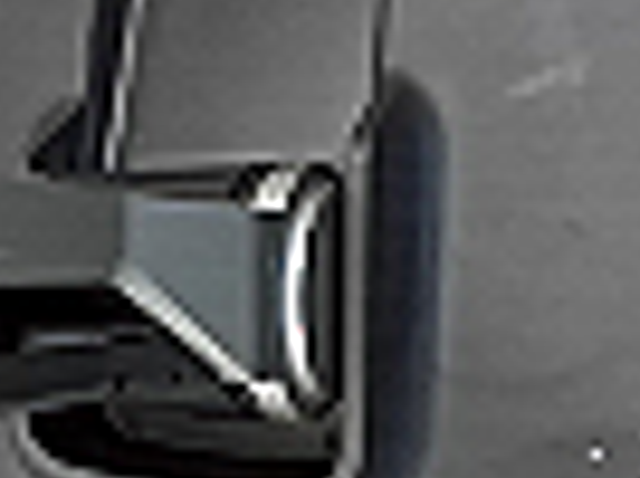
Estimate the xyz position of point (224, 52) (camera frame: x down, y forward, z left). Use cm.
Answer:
(-11.4, 53.8, 5.9)

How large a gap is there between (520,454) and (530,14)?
8.31 inches

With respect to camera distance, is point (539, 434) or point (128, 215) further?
point (539, 434)

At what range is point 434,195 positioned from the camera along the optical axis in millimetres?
426

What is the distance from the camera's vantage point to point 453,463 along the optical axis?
15.77 inches

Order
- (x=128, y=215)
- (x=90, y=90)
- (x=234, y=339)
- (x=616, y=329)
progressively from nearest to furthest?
(x=128, y=215), (x=234, y=339), (x=616, y=329), (x=90, y=90)

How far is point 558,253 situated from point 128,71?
0.305 metres

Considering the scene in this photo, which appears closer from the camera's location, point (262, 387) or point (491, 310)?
point (262, 387)

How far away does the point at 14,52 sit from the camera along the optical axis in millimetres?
564

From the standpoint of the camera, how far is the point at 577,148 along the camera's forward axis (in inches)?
16.17

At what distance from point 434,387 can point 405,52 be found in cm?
17.0

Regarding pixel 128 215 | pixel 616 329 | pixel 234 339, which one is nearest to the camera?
pixel 128 215

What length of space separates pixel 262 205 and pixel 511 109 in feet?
0.445

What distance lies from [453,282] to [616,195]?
0.083 m

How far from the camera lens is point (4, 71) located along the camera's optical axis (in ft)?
1.855

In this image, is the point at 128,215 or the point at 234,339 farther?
the point at 234,339

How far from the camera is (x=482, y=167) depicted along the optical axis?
42.2cm

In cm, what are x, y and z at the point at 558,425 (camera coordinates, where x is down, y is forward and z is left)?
(8.4, 38.8, -10.8)

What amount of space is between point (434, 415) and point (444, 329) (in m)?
0.041

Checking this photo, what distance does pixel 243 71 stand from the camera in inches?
20.76

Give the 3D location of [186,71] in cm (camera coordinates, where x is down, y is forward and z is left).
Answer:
(-10.4, 54.6, 8.4)

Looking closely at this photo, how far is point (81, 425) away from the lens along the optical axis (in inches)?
20.05

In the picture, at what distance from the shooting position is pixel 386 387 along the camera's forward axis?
0.415m
